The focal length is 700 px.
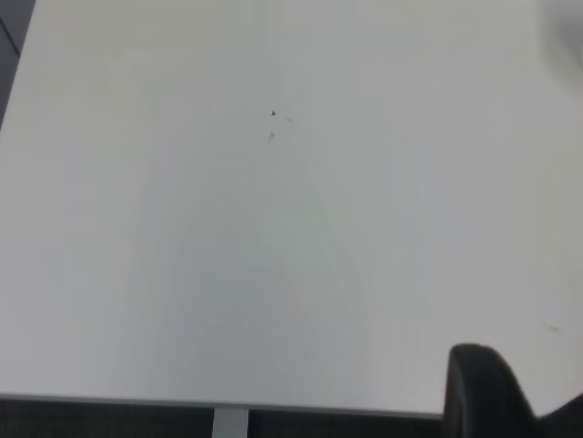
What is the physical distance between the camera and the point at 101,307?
489mm

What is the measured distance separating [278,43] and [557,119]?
23.4 cm

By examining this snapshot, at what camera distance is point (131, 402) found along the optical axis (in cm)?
46.4

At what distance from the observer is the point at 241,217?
519 millimetres

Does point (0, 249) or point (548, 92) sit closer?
point (0, 249)

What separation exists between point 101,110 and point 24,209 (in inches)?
4.02

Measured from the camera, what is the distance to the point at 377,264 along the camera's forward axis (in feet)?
1.638

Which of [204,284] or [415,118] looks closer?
[204,284]

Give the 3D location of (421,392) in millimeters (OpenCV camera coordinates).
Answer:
(86, 114, 457)

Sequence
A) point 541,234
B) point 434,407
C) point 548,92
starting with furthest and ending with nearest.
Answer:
1. point 548,92
2. point 541,234
3. point 434,407

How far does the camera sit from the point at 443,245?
1.657 ft

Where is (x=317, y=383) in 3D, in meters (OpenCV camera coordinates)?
(0.017, 0.109, 0.460)

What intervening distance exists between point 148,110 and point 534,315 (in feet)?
1.093

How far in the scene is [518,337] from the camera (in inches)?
18.61

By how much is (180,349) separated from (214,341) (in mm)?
24

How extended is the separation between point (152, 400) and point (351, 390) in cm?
13.2

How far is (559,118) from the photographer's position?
55.5 centimetres

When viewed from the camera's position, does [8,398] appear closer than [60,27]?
Yes

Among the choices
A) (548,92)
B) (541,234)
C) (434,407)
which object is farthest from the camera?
(548,92)

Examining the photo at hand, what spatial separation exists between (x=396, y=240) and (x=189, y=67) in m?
0.229

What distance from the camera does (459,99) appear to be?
1.852 ft

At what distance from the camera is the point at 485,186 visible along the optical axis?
1.730 feet

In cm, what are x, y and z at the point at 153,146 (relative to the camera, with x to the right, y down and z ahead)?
(-10.9, -5.7, 55.1)
